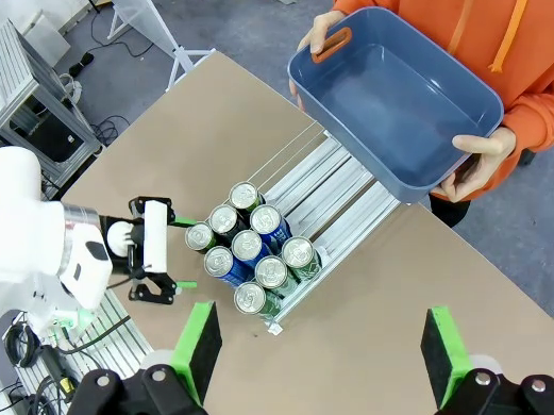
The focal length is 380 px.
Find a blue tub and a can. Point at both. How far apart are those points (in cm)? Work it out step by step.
Blue tub: pixel (387, 92), depth ≈ 60.8 cm
Can: pixel (274, 277), depth ≈ 58.9 cm
Offset in the image plane ≈ 35.2 cm
Depth offset = 60.8 - 58.9 = 1.9 cm
Distance = √(offset in the image plane² + depth offset²) = √(35.2² + 1.9²) = 35.3 cm
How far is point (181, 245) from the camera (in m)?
0.784
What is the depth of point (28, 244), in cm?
32.4
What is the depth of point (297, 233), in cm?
75.2
